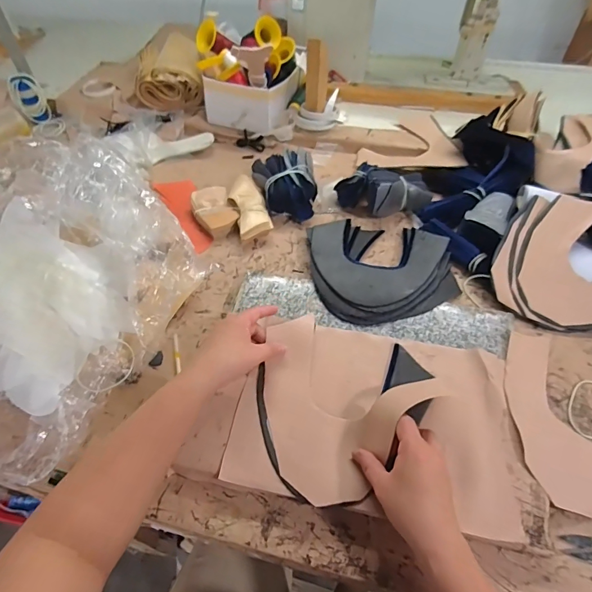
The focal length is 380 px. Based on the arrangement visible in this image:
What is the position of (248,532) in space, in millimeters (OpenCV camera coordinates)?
(-49, 247, 394)

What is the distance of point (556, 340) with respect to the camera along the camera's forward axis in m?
0.541

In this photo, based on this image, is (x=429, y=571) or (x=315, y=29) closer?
(x=429, y=571)

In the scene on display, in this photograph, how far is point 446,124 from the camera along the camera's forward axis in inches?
33.54

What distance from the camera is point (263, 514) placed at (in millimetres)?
405

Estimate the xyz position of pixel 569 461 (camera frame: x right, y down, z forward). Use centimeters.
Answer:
(31.3, 18.9, 43.7)

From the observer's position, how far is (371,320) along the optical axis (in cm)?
53.5

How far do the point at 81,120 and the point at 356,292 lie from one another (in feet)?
2.597

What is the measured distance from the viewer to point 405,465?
1.175 ft

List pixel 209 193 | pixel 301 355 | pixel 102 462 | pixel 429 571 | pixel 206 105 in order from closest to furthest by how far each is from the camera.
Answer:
pixel 429 571 < pixel 102 462 < pixel 301 355 < pixel 209 193 < pixel 206 105

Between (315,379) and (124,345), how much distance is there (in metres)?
0.260

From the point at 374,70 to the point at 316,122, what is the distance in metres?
0.299

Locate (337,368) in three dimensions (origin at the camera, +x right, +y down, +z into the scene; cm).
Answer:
(5.4, 9.3, 48.7)

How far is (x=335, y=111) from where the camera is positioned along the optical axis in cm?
85.3

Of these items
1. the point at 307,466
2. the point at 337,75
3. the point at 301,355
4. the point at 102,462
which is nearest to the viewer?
the point at 102,462

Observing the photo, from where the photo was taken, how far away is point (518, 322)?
553 millimetres

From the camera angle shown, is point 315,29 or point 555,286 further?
point 315,29

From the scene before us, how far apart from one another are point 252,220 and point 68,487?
1.491 ft

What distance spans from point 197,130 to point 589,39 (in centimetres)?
190.9

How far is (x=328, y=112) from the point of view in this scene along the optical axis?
845 mm

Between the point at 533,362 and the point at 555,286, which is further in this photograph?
the point at 555,286

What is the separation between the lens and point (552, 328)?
55.2cm

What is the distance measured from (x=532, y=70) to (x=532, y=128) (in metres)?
0.434
